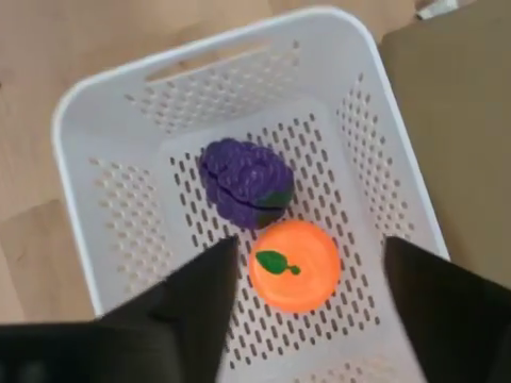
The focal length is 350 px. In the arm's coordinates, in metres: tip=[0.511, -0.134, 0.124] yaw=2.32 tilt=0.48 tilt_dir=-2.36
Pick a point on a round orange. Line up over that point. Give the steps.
Round orange: at (295, 266)
Spot straight below the gripper: (306, 249)
Gap right in the image ≈ -0.006 m
Gap up in the image ≈ -0.009 m
Image right, in the arm's axes = (cos(yaw), sin(yaw)) = (cos(2.32), sin(2.32)) = (-0.681, 0.732)
Image up, in the arm's axes = (-sin(yaw), cos(yaw)) = (-0.732, -0.681)
Move = gap right × image right + gap up × image up = -0.006 × (-0.681, 0.732) + (-0.009) × (-0.732, -0.681) = (0.011, 0.002) m
Target = tip + move = (0.511, -0.134) + (0.011, 0.002) = (0.522, -0.132) m
Length of the move = √(0.011² + 0.002²) = 0.011 m
Lined up before moving (within 0.02 m)? 0.011 < 0.02, so yes
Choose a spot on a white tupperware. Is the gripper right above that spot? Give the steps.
White tupperware: at (89, 202)
Spot straight below the gripper: (306, 249)
Gap right in the image ≈ -0.099 m
Gap up in the image ≈ 0.021 m
Image right, in the arm's axes = (cos(yaw), sin(yaw)) = (cos(2.32), sin(2.32)) = (-0.681, 0.732)
Image up, in the arm's axes = (-sin(yaw), cos(yaw)) = (-0.732, -0.681)
Move = gap right × image right + gap up × image up = -0.099 × (-0.681, 0.732) + 0.021 × (-0.732, -0.681) = (0.052, -0.087) m
Target = tip + move = (0.511, -0.134) + (0.052, -0.087) = (0.563, -0.221) m
Length of the move = √(0.052² + (-0.087)²) = 0.101 m
Lined up (within 0.02 m)? 0.101 ≥ 0.02, so no
